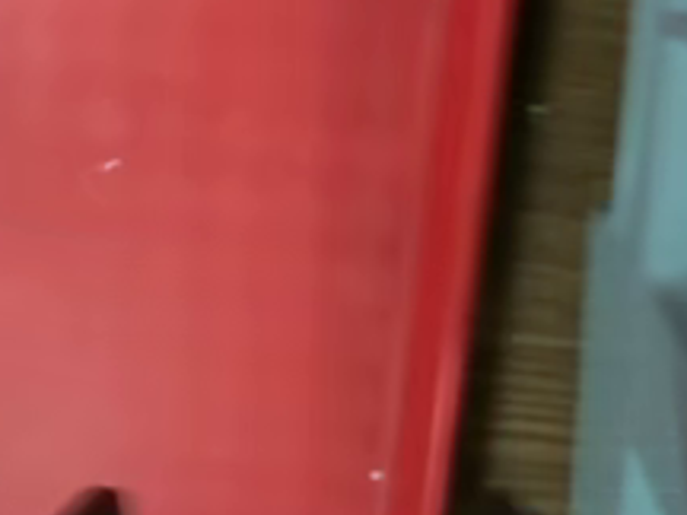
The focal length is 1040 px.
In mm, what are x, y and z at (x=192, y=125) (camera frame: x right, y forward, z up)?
(-39, 263, 34)

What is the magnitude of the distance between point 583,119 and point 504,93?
0.020 meters

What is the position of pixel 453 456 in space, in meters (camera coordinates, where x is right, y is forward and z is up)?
(0.029, 0.282, -0.052)

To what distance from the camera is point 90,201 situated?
0.273 m

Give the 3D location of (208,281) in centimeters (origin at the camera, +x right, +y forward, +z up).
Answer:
(-3.6, 27.6, -0.6)

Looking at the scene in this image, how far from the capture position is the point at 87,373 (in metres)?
0.291

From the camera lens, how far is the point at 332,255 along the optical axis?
0.885 feet

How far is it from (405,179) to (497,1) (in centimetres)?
5.0

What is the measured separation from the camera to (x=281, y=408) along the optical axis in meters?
0.286

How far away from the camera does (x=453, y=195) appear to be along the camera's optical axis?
10.10 inches

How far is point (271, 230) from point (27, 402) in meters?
0.091

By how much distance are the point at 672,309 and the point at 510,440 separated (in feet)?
0.277

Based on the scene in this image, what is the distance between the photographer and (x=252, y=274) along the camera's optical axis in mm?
274

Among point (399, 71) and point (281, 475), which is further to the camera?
point (281, 475)

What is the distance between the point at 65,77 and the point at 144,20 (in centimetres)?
2.7

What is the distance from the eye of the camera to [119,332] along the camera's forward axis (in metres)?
0.285

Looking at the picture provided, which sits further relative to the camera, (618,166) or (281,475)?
(281,475)

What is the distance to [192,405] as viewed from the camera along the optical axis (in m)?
0.290

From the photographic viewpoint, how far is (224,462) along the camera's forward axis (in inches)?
11.59
